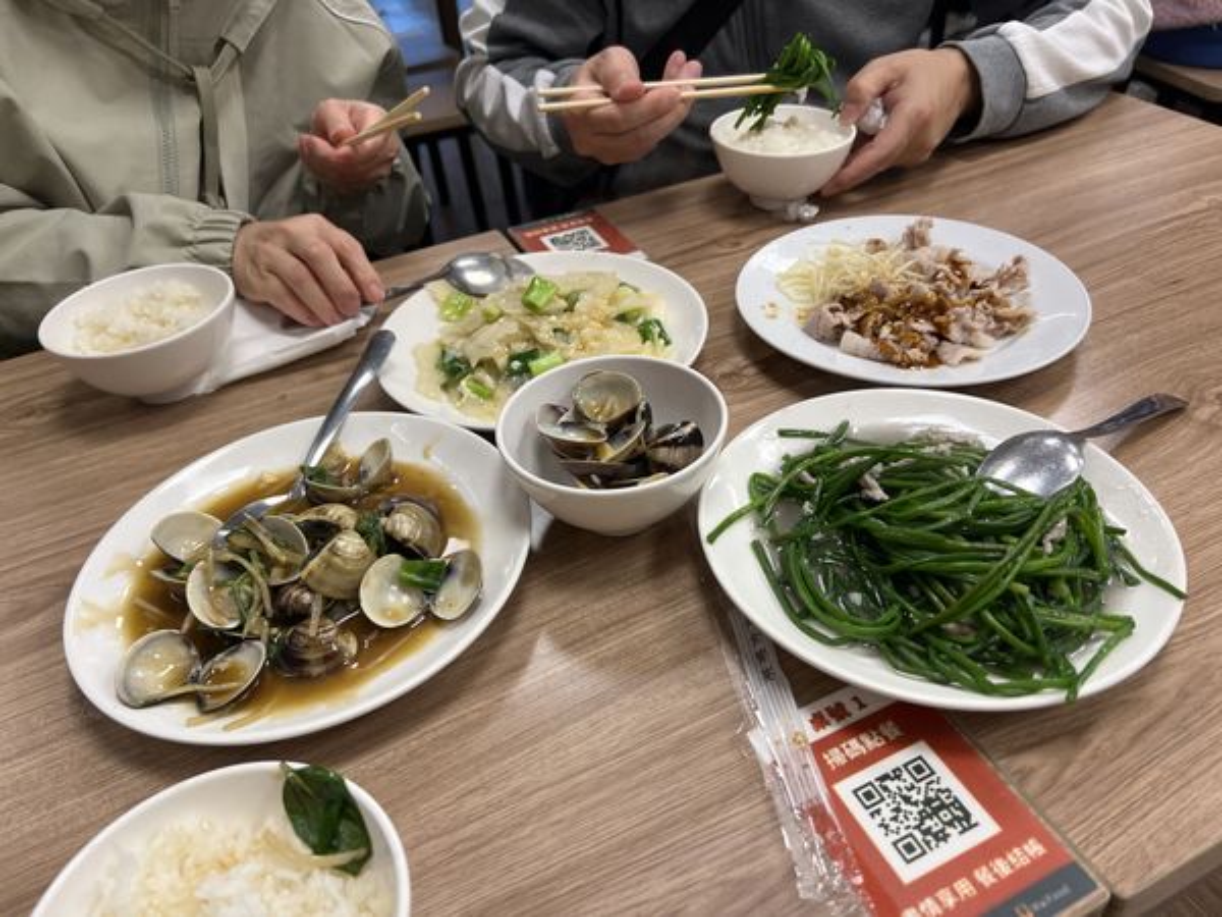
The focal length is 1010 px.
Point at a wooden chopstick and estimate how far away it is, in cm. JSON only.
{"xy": [683, 94], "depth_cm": 78.4}
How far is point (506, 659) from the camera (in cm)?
48.5
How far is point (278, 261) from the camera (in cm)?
69.8
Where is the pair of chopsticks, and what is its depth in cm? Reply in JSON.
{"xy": [687, 90], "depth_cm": 78.8}
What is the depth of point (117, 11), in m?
0.828
